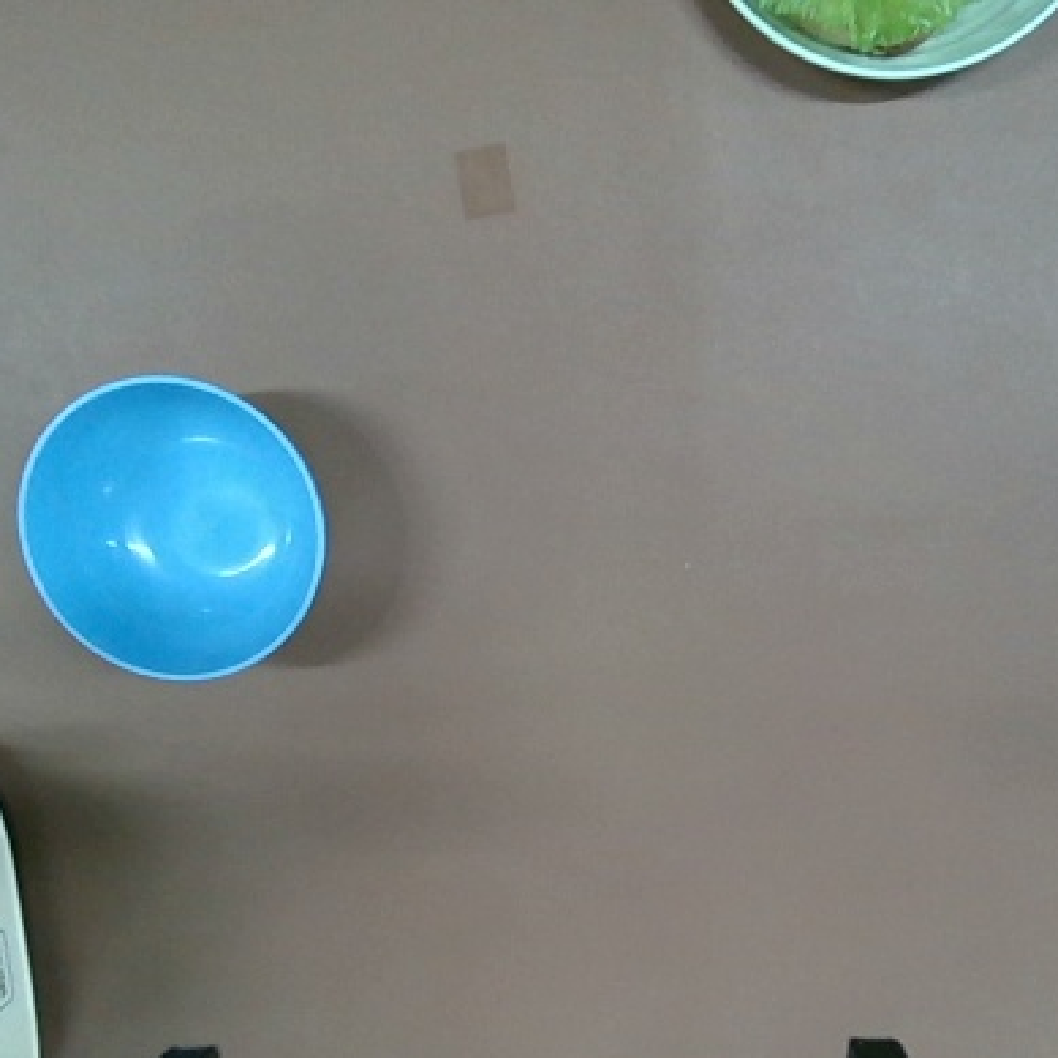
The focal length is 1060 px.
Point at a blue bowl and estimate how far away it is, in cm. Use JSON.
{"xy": [172, 523], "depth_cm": 50.8}
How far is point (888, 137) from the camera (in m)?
0.479
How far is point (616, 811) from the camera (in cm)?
55.5
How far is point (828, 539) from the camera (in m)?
0.522
